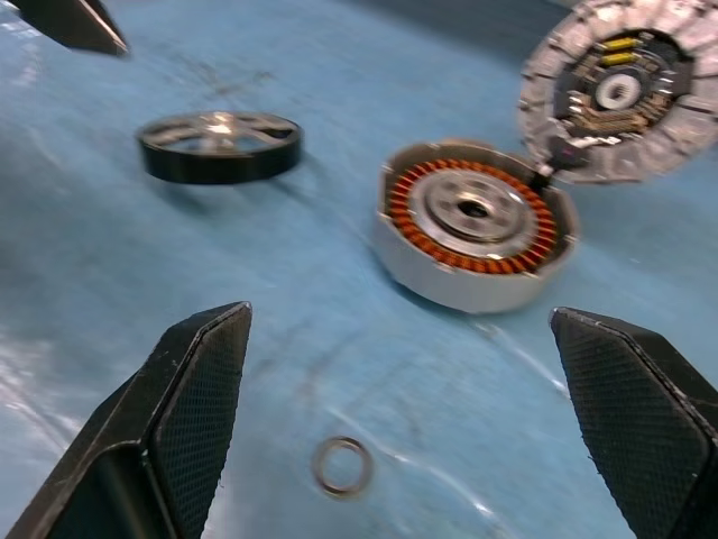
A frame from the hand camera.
The copper-wound round metal motor housing at (467, 236) and the lid at (622, 79) are 10 centimeters apart.
To fit around the copper-wound round metal motor housing at (467, 236), the fingers should spread 9 centimeters.
